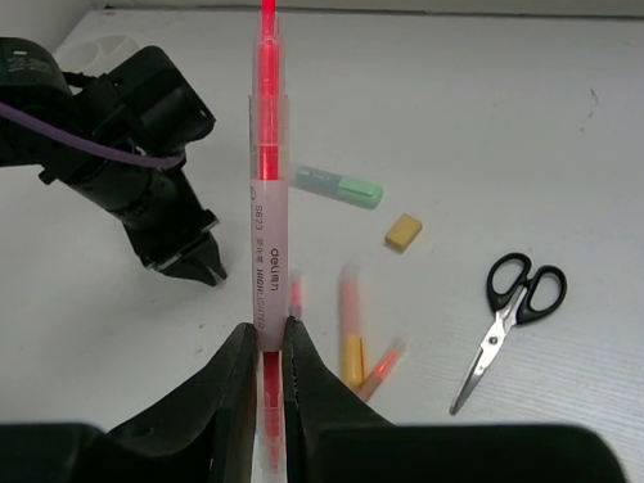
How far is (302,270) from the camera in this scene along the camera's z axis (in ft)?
1.699

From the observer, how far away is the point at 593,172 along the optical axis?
50.8 centimetres

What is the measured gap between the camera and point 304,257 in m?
0.525

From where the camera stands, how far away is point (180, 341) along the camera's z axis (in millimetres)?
504

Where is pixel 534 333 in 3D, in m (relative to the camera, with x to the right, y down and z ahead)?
(0.179, 0.078, 0.435)

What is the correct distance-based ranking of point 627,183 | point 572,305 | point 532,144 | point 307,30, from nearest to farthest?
point 572,305, point 627,183, point 532,144, point 307,30

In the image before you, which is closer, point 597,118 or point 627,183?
point 627,183

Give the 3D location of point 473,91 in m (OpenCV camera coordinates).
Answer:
(0.172, -0.171, 0.598)

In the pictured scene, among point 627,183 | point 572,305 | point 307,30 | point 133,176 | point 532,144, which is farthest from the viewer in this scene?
point 307,30

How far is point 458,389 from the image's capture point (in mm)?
424

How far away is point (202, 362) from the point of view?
48.6 centimetres

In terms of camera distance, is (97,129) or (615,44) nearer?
(97,129)

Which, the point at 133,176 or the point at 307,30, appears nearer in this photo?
the point at 133,176

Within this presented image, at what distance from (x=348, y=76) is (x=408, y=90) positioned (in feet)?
0.273

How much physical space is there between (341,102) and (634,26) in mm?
336

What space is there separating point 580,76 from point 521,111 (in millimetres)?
77

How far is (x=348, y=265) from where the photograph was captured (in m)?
0.509

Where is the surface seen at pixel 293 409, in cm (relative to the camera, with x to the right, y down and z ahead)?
(-0.5, 2.8, 8.3)

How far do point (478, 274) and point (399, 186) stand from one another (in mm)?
131

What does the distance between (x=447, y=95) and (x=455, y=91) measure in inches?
0.40

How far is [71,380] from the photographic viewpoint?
50.6cm

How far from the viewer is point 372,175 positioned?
565 mm

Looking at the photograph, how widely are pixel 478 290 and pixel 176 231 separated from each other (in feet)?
0.908
